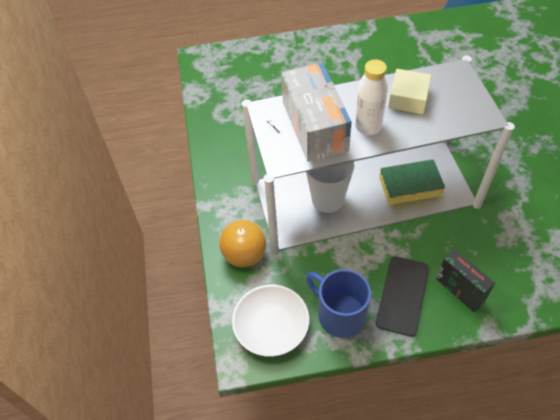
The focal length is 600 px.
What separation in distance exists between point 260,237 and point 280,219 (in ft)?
0.33

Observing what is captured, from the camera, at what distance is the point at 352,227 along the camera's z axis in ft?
3.65

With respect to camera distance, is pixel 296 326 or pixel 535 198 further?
pixel 535 198

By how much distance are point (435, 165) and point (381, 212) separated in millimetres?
139

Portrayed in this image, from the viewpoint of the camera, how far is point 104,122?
2.34m

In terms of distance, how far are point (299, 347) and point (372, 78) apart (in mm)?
446

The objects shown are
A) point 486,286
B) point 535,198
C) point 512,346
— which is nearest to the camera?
point 486,286

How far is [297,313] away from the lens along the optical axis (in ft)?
3.32

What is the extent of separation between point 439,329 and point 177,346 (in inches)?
39.96

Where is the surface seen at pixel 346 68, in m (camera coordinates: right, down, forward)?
(0.151, -0.319, 1.361)

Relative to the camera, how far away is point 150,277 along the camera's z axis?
6.381 feet

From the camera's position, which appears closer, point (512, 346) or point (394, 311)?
point (394, 311)

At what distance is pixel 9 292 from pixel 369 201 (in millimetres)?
642

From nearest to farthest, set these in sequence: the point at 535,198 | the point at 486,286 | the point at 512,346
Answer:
the point at 486,286 < the point at 535,198 < the point at 512,346

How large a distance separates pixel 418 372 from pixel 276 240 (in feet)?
2.96

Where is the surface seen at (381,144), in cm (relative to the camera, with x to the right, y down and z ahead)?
(15.8, -10.2, 94.4)

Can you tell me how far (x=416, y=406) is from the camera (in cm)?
168.3

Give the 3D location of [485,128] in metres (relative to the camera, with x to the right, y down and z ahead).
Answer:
(0.326, -0.130, 0.956)

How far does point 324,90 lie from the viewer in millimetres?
920

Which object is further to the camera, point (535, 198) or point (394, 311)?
point (535, 198)

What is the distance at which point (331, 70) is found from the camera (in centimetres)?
135.9

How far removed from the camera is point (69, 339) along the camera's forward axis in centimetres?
105.0

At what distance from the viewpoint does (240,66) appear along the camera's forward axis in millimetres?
1376
